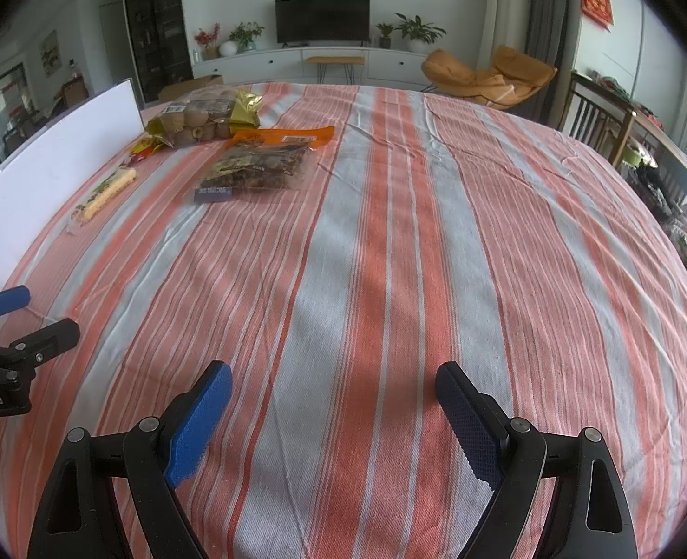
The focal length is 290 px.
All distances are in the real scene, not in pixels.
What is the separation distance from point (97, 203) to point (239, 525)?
0.949 ft

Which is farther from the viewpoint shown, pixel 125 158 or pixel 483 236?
pixel 125 158

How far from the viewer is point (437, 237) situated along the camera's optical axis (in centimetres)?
17.6

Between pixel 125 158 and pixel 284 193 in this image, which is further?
pixel 125 158

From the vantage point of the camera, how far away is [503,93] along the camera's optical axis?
119.1 cm

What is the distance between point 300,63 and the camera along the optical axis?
207.7 cm

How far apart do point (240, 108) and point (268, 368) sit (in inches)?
11.14

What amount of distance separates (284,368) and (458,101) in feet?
1.654

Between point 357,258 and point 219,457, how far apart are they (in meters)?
0.123

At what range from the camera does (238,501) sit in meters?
0.082

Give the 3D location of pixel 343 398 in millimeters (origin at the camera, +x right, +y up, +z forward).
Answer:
(0, -49, 113)

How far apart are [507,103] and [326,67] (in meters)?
1.609

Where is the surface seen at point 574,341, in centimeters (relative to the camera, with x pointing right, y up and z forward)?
(13.8, -3.5, 12.7)

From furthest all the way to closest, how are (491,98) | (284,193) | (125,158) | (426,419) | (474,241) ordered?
1. (491,98)
2. (125,158)
3. (284,193)
4. (474,241)
5. (426,419)

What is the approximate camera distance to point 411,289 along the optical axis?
0.149m

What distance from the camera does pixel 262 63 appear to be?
6.816ft

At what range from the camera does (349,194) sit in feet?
0.663

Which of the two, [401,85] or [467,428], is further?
[401,85]

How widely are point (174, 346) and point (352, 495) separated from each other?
10.8cm

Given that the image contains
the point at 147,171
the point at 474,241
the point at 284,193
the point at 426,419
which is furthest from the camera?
the point at 147,171

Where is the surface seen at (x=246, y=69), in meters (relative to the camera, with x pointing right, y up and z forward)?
(-0.913, 2.053, 2.128)

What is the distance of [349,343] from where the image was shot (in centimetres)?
12.9

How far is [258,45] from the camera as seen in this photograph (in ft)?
6.720
